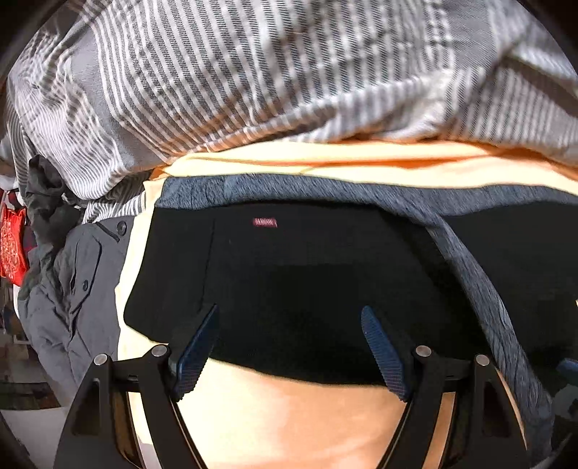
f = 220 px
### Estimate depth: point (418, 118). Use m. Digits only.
0.169

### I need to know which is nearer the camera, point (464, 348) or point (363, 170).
point (464, 348)

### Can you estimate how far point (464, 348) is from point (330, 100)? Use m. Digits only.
0.247

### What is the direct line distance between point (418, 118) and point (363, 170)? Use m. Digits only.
0.085

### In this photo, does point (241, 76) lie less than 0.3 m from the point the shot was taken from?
yep

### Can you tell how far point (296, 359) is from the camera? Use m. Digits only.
0.157

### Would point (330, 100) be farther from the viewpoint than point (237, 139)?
nope

